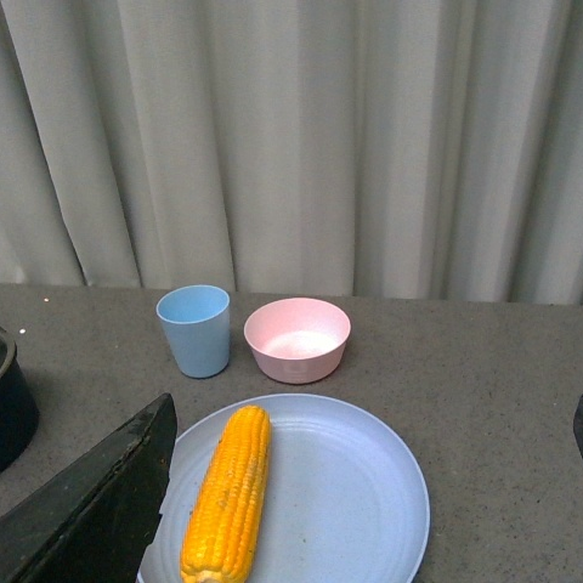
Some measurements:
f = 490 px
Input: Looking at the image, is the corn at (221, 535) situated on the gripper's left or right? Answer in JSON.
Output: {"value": "left"}
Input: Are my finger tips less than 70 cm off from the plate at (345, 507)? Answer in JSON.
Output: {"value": true}
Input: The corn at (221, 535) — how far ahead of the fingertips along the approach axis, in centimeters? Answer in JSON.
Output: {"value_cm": 12.4}
